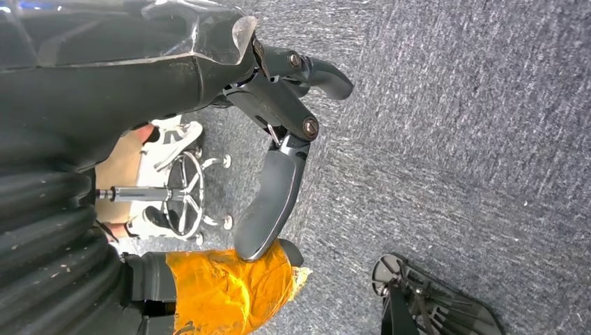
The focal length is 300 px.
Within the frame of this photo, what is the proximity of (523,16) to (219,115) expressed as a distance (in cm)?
88.1

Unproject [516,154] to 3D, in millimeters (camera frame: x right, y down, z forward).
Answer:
(346, -25, 469)

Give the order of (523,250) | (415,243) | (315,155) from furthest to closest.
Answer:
(315,155)
(415,243)
(523,250)

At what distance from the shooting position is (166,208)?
1.13 m

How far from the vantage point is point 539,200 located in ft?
1.46

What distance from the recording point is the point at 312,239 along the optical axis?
29.44 inches

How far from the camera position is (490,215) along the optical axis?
488 mm

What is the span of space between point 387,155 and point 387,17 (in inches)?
11.82

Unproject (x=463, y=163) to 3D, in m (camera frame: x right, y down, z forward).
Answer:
(0.291, -0.012, 0.521)

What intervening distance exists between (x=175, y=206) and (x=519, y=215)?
3.486 ft

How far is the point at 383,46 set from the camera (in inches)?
25.43

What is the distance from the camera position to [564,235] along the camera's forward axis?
0.42 meters

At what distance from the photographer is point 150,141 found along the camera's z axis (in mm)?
1039

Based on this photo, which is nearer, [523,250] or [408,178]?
[523,250]

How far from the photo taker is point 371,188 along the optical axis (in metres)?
0.65

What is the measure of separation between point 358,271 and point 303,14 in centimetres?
68.1

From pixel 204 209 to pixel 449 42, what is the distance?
2.925 ft

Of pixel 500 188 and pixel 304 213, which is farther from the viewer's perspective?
pixel 304 213

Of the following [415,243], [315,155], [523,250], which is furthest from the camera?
[315,155]

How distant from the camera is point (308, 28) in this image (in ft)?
2.64

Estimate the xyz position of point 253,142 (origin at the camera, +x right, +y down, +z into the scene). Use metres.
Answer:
(-0.137, -0.088, 0.938)

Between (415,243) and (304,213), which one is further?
(304,213)

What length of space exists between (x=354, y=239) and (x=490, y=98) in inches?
14.80
